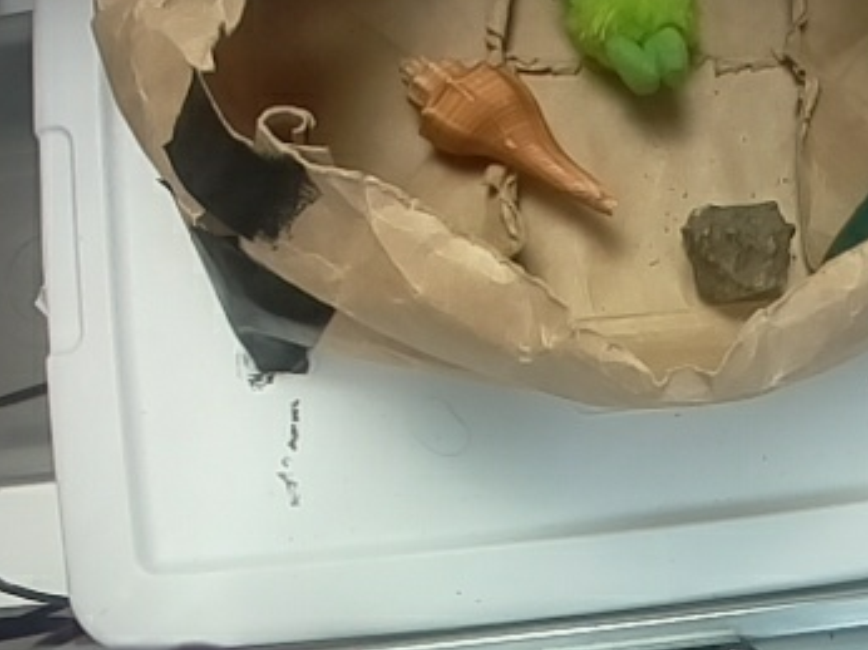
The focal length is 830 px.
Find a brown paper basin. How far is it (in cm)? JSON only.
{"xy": [543, 330], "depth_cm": 16.2}
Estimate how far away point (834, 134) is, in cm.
28.7
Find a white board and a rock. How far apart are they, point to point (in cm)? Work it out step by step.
White board: pixel (620, 483), depth ≈ 28.5 cm
Rock: pixel (736, 249), depth ≈ 27.3 cm
Difference in the image plane ≈ 8.7 cm
Depth difference = 28.5 − 27.3 = 1.2 cm
Distance = √(difference in the image plane² + depth difference²) = √(8.7² + 1.2²) = 8.8 cm
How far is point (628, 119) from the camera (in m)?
0.29
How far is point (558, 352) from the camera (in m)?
0.16
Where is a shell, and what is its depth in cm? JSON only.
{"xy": [502, 134], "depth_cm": 26.3}
